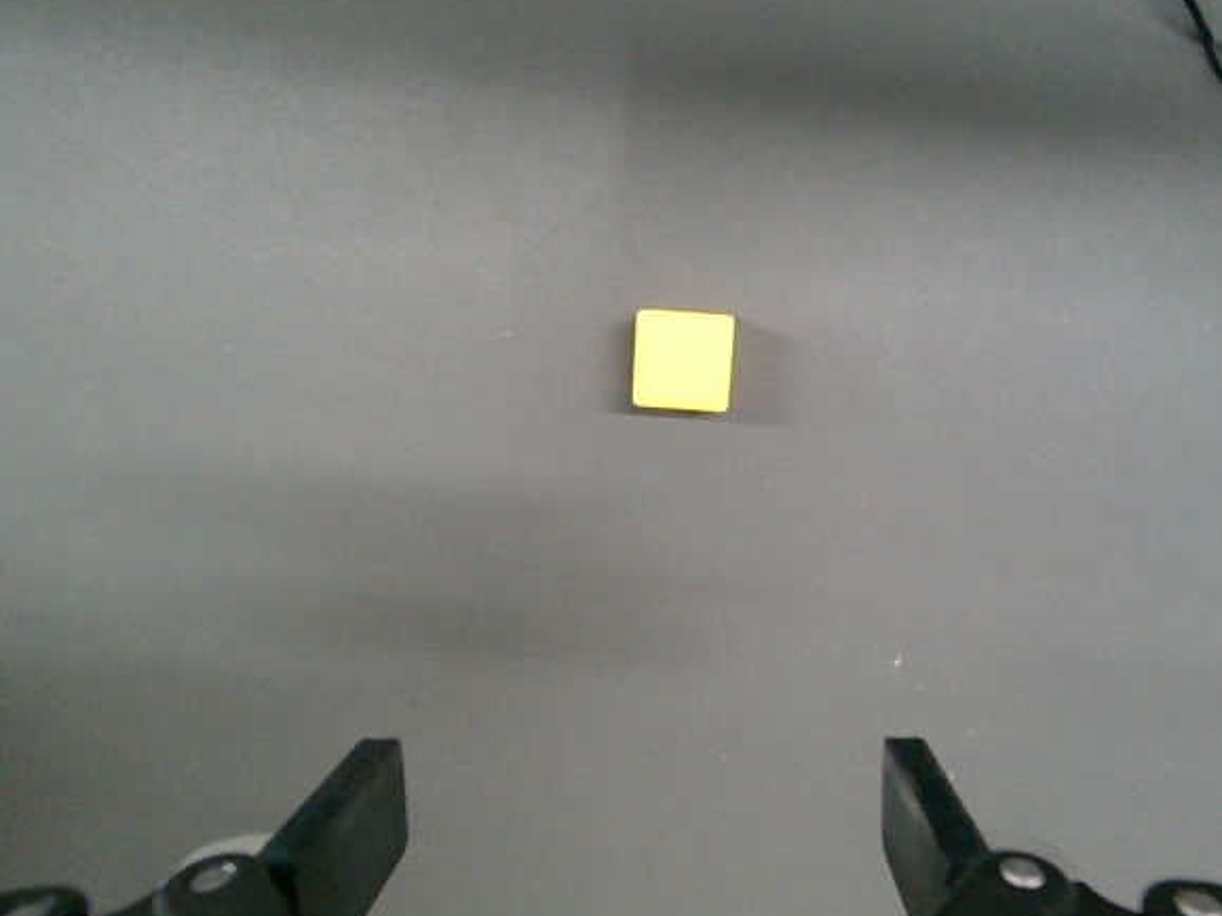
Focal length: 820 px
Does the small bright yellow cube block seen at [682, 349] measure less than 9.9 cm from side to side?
yes

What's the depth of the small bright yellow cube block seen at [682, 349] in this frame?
about 429 mm

